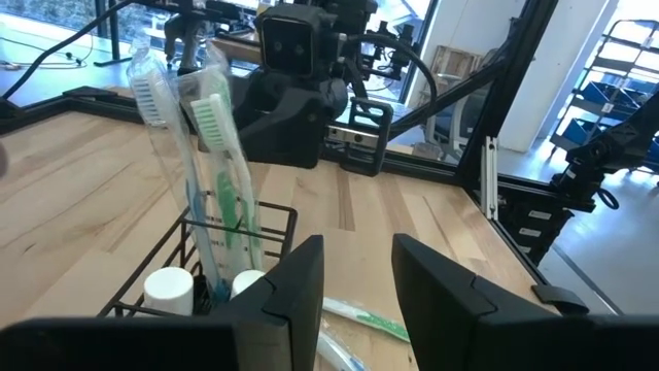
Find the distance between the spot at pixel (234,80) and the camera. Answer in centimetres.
24.5 centimetres or so.
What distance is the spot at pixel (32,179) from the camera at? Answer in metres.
Close to 0.375 metres.
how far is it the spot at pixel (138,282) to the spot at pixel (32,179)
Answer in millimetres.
Approximately 218 millimetres.
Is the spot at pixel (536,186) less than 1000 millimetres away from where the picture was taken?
Yes
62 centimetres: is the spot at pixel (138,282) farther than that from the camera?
No
